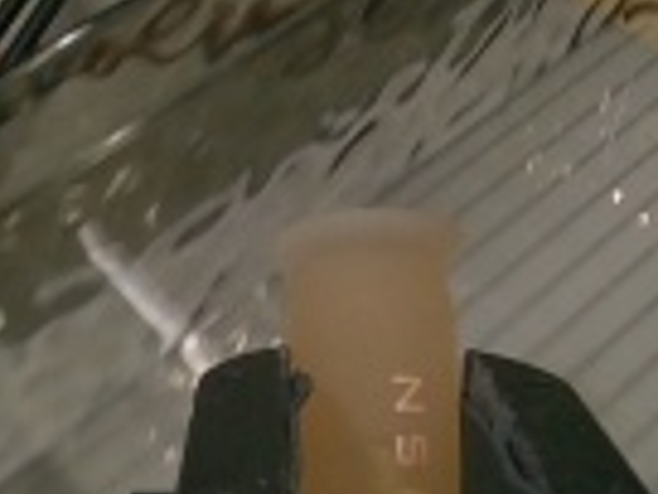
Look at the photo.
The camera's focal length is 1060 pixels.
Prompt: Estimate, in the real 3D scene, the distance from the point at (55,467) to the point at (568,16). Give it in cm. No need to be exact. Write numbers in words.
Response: Eighteen centimetres.

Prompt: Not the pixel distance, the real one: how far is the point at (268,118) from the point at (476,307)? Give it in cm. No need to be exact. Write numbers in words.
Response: Seven centimetres.

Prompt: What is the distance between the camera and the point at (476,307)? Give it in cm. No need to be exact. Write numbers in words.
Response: Twenty-six centimetres.

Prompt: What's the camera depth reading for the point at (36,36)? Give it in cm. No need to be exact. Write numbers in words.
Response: Thirty-one centimetres.

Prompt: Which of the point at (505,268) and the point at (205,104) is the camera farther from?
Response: The point at (505,268).

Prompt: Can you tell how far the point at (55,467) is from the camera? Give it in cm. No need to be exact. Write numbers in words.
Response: Twenty-three centimetres.

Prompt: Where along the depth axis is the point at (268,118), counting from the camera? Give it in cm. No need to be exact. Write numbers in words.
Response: Twenty-two centimetres.

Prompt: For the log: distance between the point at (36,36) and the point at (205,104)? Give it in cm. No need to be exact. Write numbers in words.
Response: Twelve centimetres.

